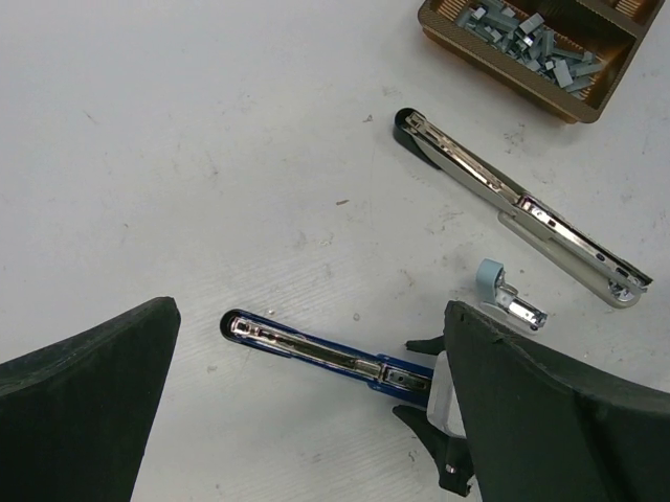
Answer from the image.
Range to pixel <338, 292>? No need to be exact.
0.42 m
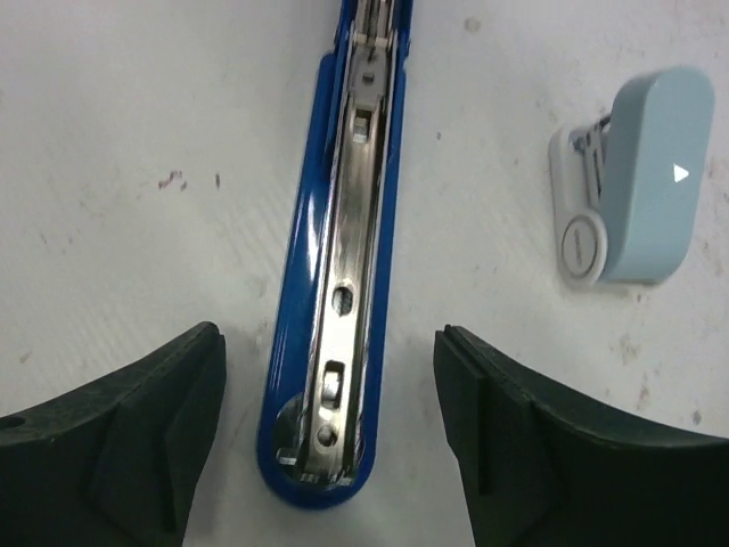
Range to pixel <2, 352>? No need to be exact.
0.15 m
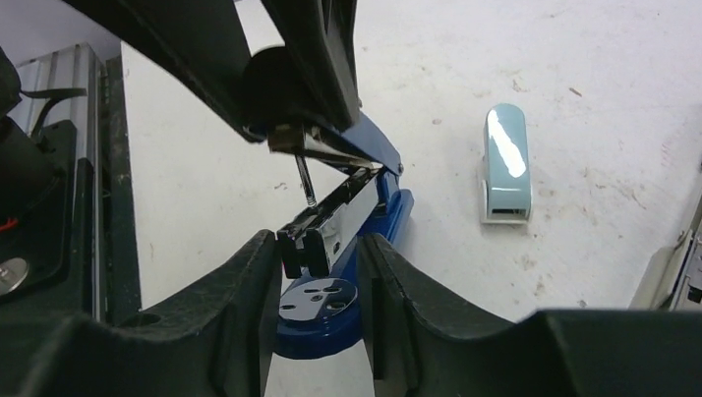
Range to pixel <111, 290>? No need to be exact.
0.29 m
